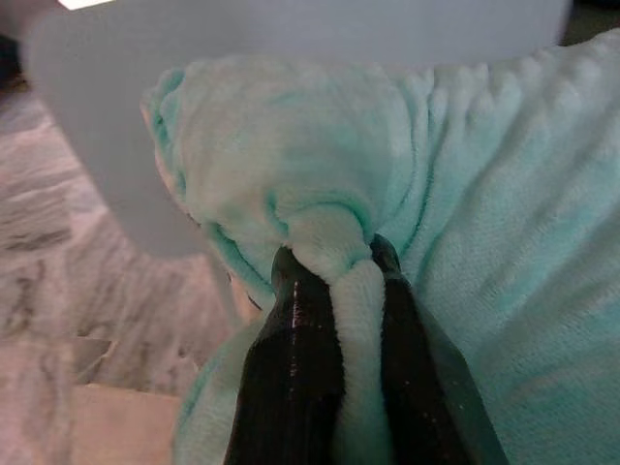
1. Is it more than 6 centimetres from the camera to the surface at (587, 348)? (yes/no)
Yes
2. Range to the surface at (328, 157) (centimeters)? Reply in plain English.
About 9.4 centimetres from the camera.
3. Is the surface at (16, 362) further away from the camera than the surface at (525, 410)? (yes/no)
Yes
